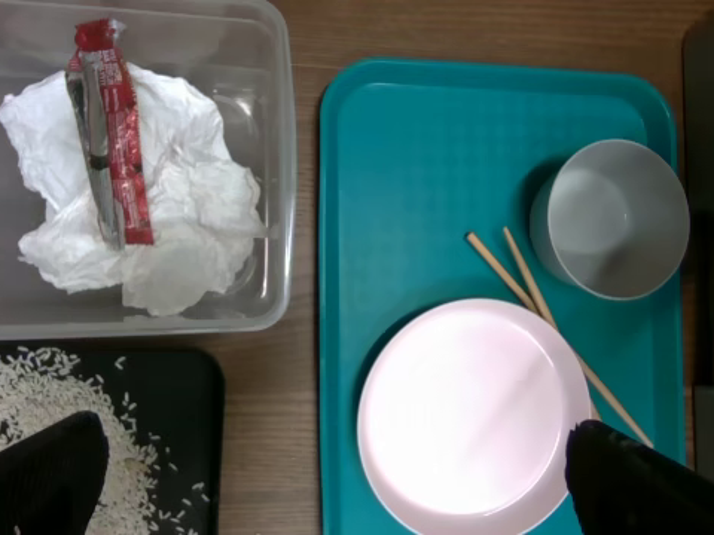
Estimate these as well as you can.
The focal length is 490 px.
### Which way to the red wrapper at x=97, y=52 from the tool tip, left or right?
left

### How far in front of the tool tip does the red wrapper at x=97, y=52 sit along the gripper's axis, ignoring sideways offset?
0.202 meters

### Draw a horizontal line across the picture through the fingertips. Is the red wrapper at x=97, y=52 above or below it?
above

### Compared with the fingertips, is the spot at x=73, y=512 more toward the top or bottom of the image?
bottom

